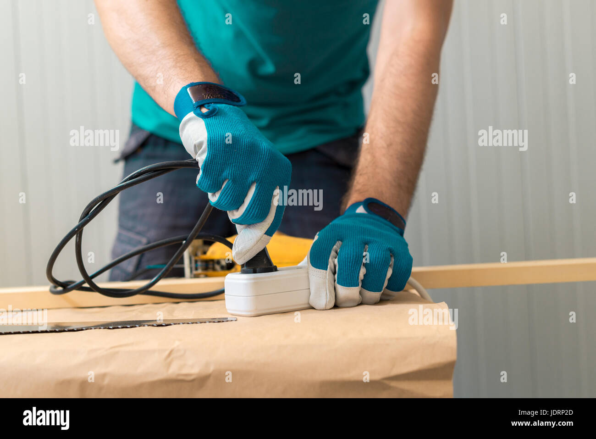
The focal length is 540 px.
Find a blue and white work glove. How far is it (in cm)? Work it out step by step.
Position in the image: (233, 163)
Endpoints: (197, 82), (267, 243)
Span in pixels = √((267 - 197)² + (243 - 82)²) = 176 px
True span ≈ 18.5 cm
Depth = focal length · true span / span in pixels = 540 · 18.5 / 176 = 56.8 cm
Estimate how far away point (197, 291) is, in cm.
75.7
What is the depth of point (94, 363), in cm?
46.6
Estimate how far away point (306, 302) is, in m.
0.60
